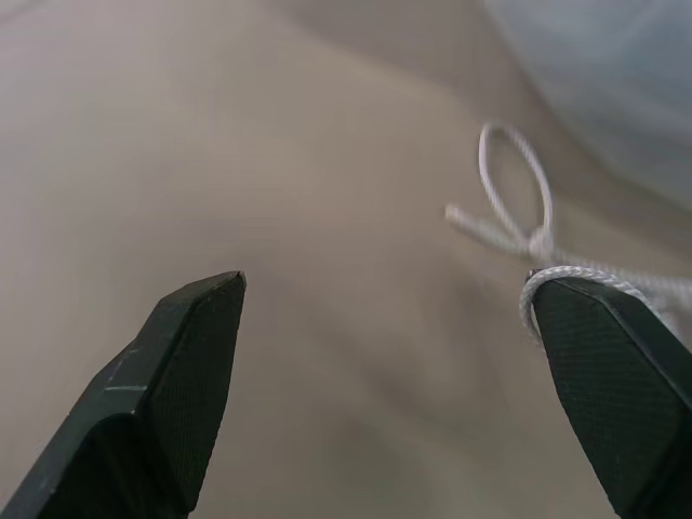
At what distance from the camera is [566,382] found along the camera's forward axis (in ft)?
0.282

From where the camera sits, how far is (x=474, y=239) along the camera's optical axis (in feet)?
0.442

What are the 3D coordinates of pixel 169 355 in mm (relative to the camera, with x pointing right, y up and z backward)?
(-26, -13, -63)

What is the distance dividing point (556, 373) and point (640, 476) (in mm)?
28

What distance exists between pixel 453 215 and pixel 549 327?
0.180 feet

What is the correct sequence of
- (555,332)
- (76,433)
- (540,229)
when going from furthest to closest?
(540,229) > (555,332) > (76,433)

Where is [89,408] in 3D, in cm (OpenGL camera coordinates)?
(-3.5, -1.9, -5.7)

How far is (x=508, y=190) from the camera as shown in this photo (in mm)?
150

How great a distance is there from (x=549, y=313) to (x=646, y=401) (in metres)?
0.031

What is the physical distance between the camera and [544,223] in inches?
5.48

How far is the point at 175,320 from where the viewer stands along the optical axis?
70 millimetres

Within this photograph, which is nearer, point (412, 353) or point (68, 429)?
point (68, 429)

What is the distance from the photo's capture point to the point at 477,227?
136 mm

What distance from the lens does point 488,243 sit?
134 millimetres

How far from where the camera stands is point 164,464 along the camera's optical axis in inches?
2.45

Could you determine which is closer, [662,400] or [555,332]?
[662,400]

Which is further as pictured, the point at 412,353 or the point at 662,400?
the point at 412,353

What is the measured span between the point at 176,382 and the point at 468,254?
0.310 ft

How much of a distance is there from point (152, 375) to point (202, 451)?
0.023m

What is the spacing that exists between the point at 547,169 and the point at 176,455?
15.0 cm

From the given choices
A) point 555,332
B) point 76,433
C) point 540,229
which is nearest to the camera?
point 76,433

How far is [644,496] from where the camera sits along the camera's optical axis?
63mm

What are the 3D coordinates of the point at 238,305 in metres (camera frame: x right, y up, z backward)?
(-0.024, -0.009, -0.093)
